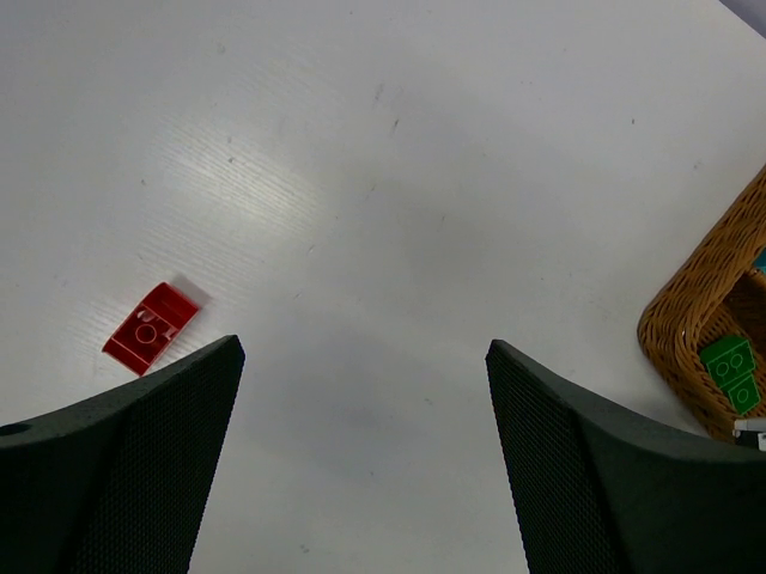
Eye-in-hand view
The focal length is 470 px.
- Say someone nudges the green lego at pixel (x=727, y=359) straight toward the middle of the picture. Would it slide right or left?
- Left.
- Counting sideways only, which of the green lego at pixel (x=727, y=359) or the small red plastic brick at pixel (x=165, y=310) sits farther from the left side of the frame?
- The green lego.
